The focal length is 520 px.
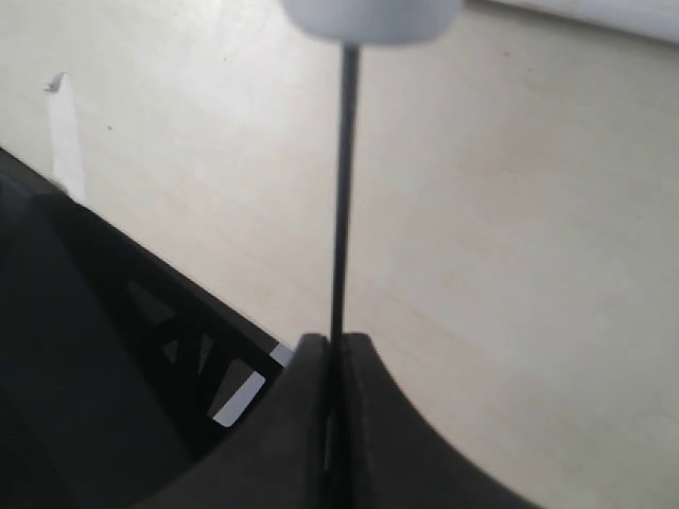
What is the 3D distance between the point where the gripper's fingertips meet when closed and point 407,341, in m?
0.077

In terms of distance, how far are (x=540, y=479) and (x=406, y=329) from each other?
65mm

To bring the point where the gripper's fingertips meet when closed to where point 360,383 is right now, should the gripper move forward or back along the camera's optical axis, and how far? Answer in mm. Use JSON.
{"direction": "back", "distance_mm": 28}

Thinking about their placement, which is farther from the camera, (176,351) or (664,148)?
(176,351)

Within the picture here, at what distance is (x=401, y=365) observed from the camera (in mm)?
194

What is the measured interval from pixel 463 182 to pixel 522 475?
10.0 cm

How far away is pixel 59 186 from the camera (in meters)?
0.269

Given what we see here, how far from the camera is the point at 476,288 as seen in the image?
0.180 m

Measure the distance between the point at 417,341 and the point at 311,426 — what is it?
0.117 meters

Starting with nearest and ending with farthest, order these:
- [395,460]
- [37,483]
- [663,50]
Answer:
[395,460]
[663,50]
[37,483]

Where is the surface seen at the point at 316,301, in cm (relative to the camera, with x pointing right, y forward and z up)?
(-0.8, 20.8, -2.7)

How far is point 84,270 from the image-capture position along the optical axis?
10.59 inches

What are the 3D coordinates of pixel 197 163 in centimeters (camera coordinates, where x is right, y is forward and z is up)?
(-6.2, 23.1, 3.0)

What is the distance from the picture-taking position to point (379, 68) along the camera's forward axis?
192mm

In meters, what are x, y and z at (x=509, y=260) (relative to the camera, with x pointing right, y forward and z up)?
(0.057, 0.175, -0.009)

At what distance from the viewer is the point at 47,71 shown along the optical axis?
0.887ft

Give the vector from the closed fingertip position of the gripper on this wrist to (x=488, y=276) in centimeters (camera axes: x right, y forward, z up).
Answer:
(5.2, 5.9, 1.7)

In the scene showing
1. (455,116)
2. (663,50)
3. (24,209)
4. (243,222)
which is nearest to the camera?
(663,50)

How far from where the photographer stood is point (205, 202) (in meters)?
0.230

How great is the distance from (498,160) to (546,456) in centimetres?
9.9

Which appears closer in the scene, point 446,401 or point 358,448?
point 358,448

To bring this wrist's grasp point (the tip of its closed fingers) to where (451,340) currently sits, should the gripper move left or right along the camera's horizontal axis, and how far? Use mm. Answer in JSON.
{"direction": "right", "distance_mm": 41}

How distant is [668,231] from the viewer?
156mm

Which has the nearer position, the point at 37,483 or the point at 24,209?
the point at 24,209

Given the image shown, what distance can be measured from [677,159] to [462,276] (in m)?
0.073

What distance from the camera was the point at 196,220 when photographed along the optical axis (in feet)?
0.763

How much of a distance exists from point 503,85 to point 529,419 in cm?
11.1
